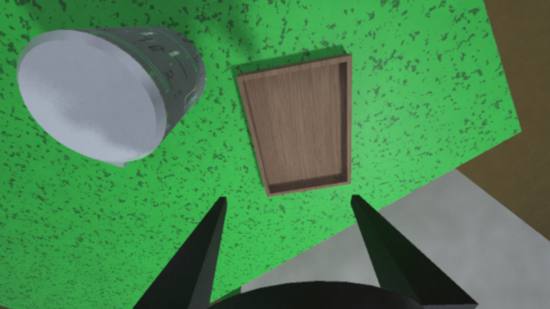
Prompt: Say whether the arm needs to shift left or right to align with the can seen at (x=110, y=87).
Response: For the can seen at (x=110, y=87), it's left.

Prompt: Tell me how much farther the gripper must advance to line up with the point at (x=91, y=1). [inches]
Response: 5 in.

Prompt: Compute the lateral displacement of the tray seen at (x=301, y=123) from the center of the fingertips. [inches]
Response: 1 in right, roughly.

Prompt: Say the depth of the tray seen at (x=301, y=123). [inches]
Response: Roughly 10 in from the viewpoint.

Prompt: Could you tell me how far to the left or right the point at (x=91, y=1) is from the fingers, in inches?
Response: Just about 6 in left.

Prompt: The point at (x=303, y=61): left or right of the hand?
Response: Right, judging by the image.

